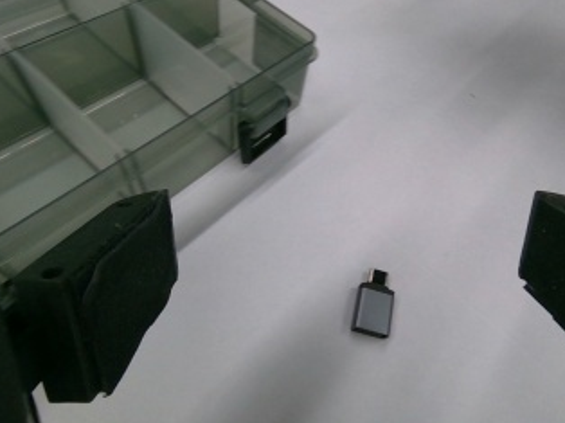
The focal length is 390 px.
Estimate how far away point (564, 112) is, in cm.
24.8
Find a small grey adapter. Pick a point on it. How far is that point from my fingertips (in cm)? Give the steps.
Where the fingertips would meet: pixel (359, 231), depth ≈ 11.2 cm
Small grey adapter: pixel (373, 305), depth ≈ 15.1 cm
Ahead = object depth - fingertip depth = 15.1 - 11.2 = 3.9 cm
Right of the fingertips ≈ 0.9 cm
Down from the fingertips ≈ 3.1 cm
Total distance = sqrt(ahead^2 + right^2 + down^2) = sqrt(3.9^2 + 0.9^2 + 3.1^2) = 5.1 cm
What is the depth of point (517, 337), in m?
0.163
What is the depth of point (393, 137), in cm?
20.7
